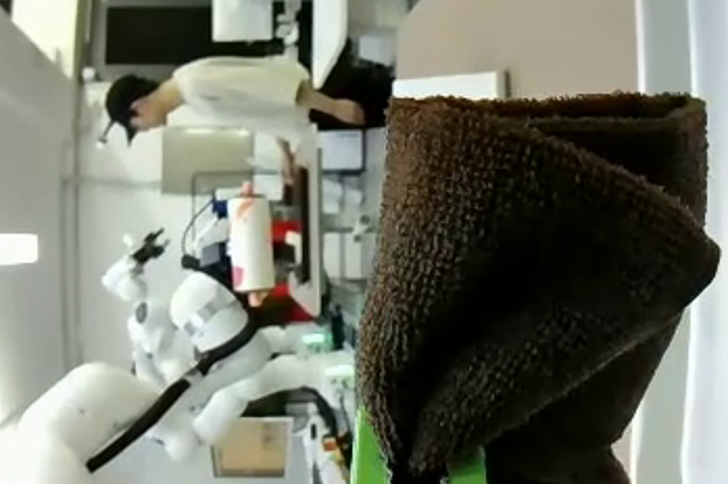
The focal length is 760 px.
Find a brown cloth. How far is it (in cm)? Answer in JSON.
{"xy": [545, 255], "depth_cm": 12.6}
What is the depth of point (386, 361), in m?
0.130
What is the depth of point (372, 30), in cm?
199.9
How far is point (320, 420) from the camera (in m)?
2.917
